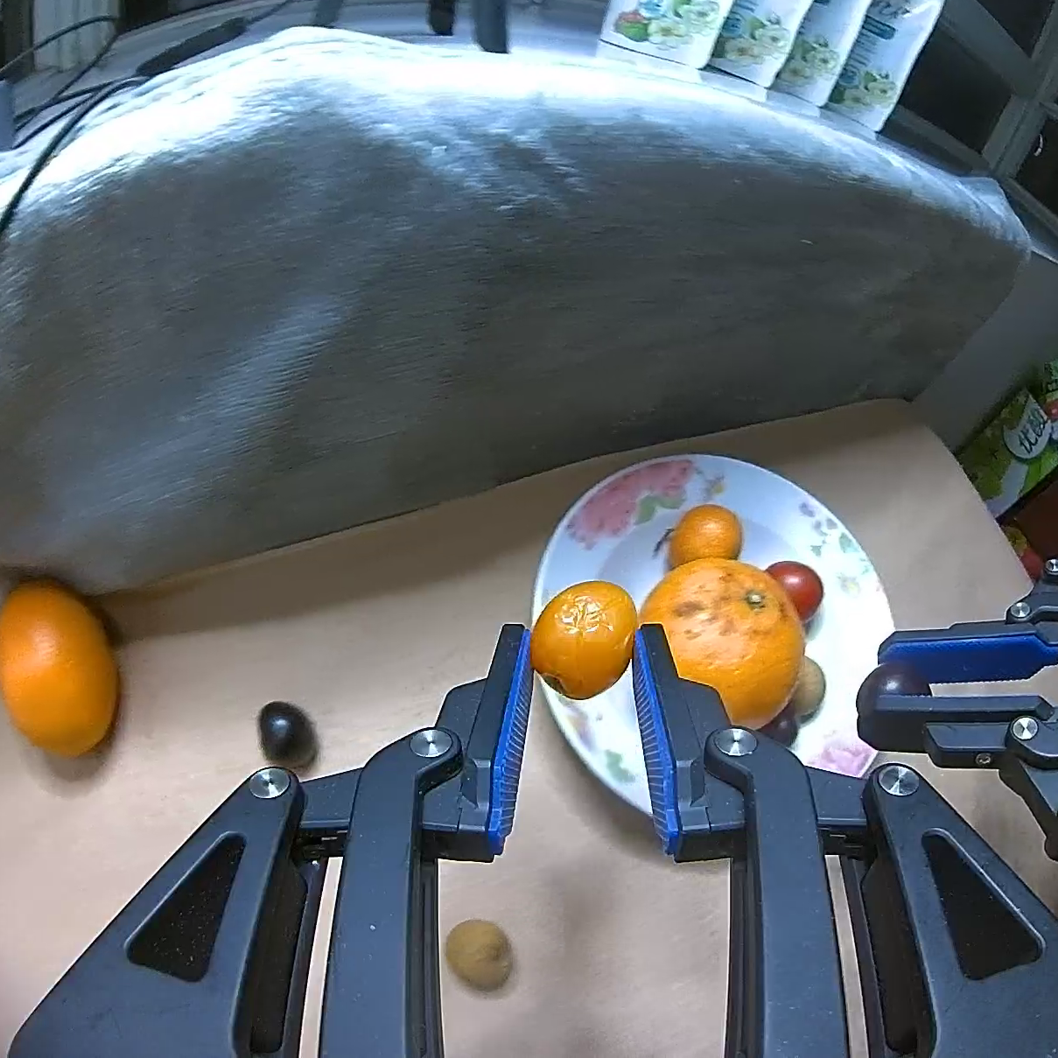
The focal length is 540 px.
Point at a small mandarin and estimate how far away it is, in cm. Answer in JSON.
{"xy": [584, 636], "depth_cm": 11.5}
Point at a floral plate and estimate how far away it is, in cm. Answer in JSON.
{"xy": [834, 532], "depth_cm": 26.3}
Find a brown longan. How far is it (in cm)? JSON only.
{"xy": [478, 954], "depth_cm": 13.7}
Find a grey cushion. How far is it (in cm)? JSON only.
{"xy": [452, 272], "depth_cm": 14.0}
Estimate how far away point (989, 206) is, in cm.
23.9
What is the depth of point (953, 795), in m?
0.21
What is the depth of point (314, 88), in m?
0.09
